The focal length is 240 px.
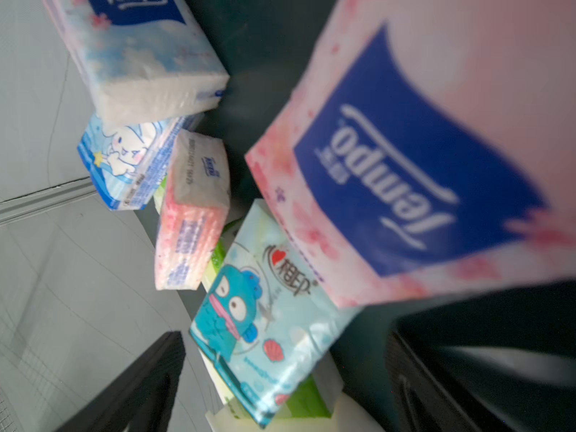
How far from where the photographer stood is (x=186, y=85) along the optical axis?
101 millimetres

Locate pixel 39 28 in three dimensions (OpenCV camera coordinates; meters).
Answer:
(-0.325, -0.228, 0.296)

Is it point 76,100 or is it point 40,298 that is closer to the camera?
point 76,100

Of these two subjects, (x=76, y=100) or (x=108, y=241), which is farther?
(x=108, y=241)

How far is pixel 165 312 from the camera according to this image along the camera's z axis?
632 millimetres

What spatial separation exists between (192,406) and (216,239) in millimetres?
676

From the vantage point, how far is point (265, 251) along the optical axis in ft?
0.29

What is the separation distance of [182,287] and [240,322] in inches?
2.56

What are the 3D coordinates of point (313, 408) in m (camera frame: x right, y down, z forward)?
(0.012, 0.089, 0.123)

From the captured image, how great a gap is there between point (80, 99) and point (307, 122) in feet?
1.80

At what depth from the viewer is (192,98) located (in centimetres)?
11.1

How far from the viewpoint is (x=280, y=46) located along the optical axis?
0.09m

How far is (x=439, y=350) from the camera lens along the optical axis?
0.09 metres

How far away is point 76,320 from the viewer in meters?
0.55

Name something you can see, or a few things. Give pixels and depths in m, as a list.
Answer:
- teal pack [262,318]: 0.089 m
- pink Tempo pack [412,169]: 0.038 m

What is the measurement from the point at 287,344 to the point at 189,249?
0.223 ft

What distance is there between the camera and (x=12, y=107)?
0.36 metres

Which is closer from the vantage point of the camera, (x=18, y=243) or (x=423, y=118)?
(x=423, y=118)
